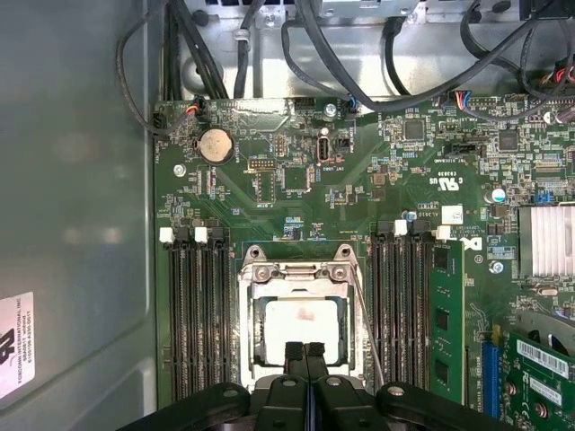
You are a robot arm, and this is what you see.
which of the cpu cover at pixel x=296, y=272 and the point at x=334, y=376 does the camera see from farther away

The cpu cover at pixel x=296, y=272 is further away.

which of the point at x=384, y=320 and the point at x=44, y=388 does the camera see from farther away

The point at x=384, y=320 is further away.

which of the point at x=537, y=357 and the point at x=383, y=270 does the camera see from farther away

The point at x=383, y=270 is further away.

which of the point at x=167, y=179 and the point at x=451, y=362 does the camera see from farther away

The point at x=167, y=179 is further away.

